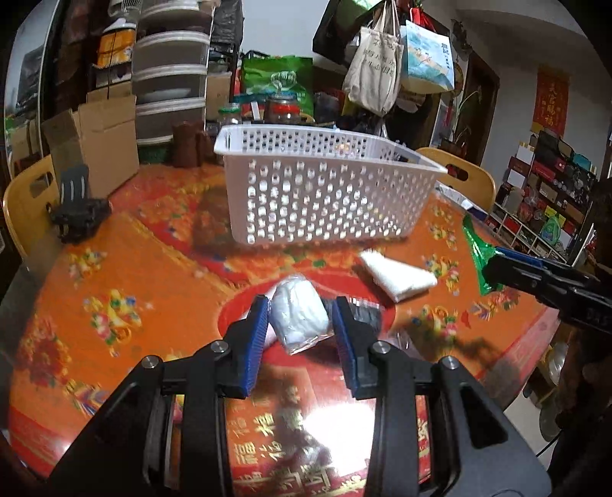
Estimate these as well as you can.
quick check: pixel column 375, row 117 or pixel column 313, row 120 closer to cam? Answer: pixel column 375, row 117
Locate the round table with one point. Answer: column 126, row 275
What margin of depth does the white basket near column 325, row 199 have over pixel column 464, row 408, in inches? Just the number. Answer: 8.3
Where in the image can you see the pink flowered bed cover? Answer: pink flowered bed cover not found
